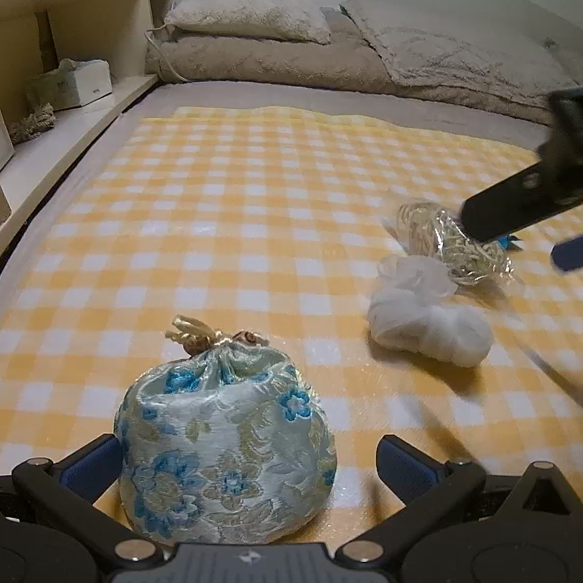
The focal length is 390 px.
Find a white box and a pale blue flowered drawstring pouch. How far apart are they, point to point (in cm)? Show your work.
White box: at (76, 83), depth ≈ 50.7 cm
Pale blue flowered drawstring pouch: at (225, 436), depth ≈ 12.3 cm
Gap across the image ≈ 57.5 cm
Depth gap = 50.7 - 12.3 = 38.4 cm
Straight-line distance = √(gap across the image² + depth gap²) = √(57.5² + 38.4²) = 69.1 cm
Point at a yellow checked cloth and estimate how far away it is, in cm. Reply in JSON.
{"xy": [237, 221], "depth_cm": 29.9}
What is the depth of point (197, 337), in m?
0.163
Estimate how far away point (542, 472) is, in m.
0.073
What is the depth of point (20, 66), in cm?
52.2
